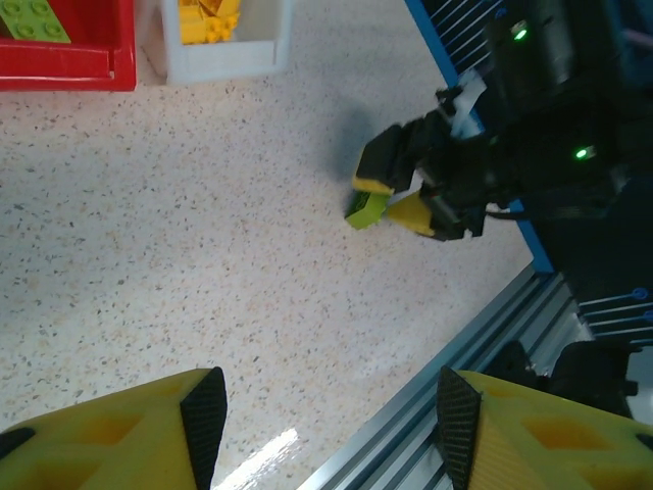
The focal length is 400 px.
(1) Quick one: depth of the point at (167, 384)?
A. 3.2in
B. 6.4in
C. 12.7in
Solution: A
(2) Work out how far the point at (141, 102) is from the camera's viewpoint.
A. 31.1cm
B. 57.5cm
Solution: A
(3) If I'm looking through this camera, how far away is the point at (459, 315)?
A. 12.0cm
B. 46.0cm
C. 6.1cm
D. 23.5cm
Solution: B
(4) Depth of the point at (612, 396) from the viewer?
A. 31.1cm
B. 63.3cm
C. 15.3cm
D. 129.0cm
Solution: A
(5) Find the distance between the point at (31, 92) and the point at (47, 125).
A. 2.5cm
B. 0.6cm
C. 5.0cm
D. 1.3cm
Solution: A
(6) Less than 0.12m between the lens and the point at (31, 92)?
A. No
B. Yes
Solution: A
